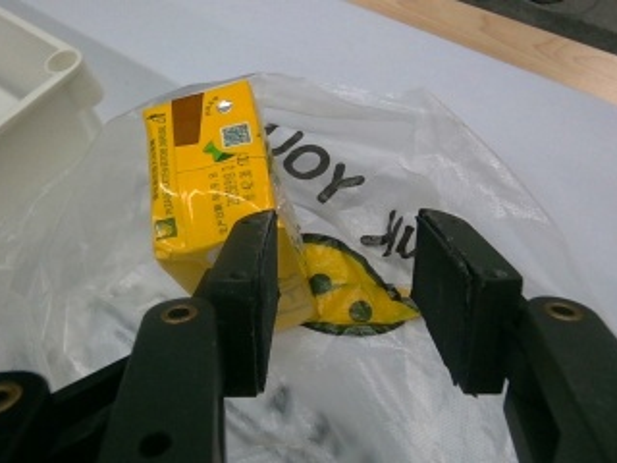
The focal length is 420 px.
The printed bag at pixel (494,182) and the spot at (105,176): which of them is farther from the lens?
the spot at (105,176)
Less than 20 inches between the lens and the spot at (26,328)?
yes
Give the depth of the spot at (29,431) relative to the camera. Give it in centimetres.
5.3 centimetres
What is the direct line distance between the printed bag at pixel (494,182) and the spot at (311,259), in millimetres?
100 millimetres
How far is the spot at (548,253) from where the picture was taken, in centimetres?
20.8 centimetres
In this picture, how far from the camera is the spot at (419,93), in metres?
0.282 metres
